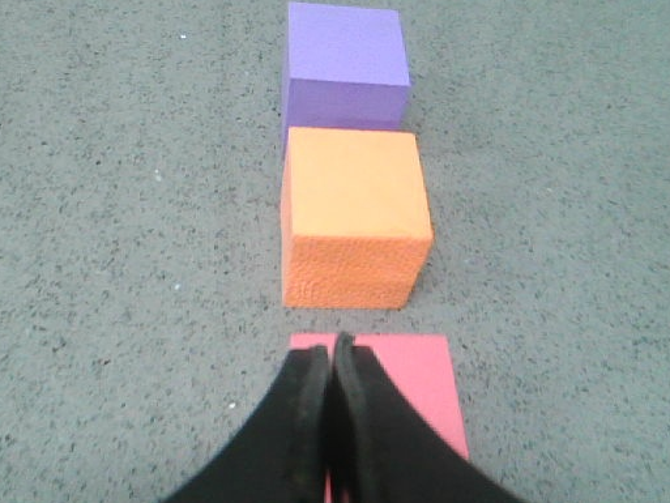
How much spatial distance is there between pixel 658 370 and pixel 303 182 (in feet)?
0.641

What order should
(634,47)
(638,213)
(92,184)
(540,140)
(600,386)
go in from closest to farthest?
(600,386) < (92,184) < (638,213) < (540,140) < (634,47)

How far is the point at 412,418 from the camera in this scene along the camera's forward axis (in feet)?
0.299

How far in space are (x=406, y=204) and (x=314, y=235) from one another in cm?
4.5

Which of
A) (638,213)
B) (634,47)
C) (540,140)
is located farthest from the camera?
(634,47)

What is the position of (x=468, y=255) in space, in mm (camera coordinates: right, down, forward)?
(71, 2, 341)

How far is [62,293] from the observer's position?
0.298m

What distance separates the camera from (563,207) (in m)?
0.370

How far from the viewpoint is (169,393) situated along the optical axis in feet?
0.911

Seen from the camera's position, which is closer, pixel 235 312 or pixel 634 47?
pixel 235 312

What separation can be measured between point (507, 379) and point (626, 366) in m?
0.062

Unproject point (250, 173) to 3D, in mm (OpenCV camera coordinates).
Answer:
(-47, -44, 355)

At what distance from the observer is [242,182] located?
0.351 metres

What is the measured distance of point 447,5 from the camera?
18.44 inches

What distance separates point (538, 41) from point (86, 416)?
0.381m

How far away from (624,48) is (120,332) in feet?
1.300

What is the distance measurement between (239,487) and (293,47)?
0.287 m

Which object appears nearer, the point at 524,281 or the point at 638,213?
the point at 524,281

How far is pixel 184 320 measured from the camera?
29.8cm

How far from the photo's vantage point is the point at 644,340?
1.064ft

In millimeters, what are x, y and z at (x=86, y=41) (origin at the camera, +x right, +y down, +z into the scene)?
(-155, -131, 398)

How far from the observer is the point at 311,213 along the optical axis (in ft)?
0.880
